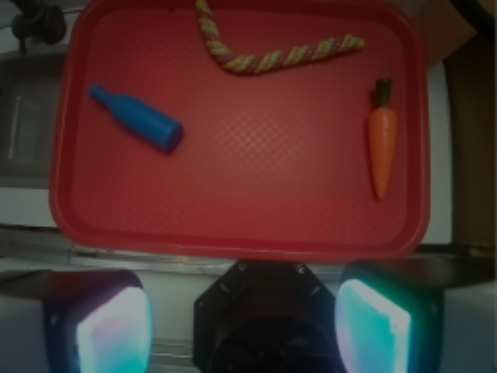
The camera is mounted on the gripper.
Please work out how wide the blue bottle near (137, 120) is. ~0.033 metres
